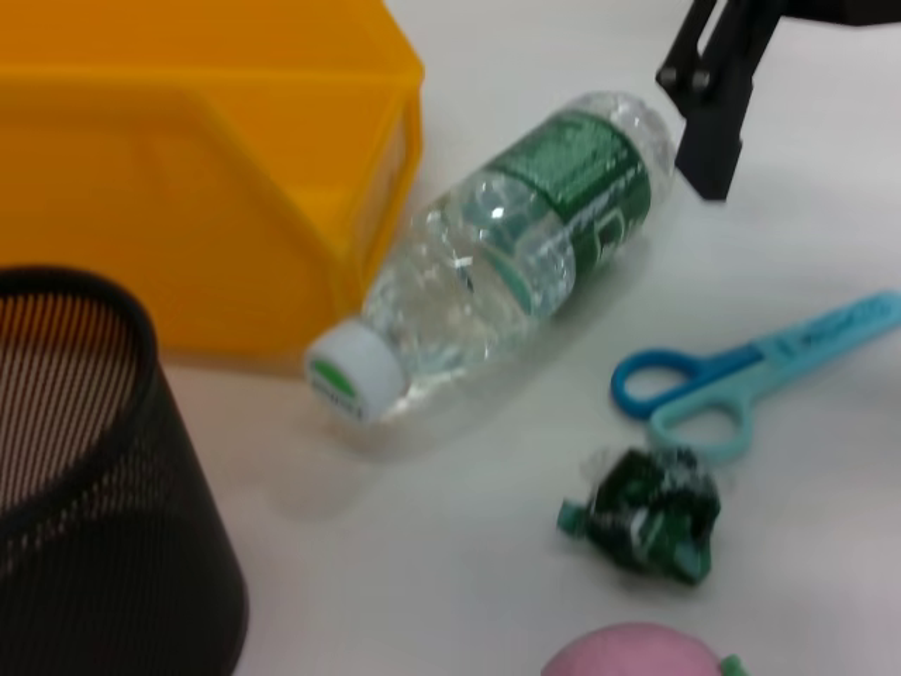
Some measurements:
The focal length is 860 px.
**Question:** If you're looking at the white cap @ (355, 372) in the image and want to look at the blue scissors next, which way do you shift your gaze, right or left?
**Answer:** Right

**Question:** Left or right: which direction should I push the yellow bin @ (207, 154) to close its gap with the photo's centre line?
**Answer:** Right

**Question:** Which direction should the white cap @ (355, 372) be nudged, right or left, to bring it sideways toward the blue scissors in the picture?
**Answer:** Right

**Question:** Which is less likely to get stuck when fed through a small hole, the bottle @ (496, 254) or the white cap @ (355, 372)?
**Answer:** The white cap

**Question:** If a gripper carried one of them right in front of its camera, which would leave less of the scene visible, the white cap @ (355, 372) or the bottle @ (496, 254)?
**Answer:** The bottle

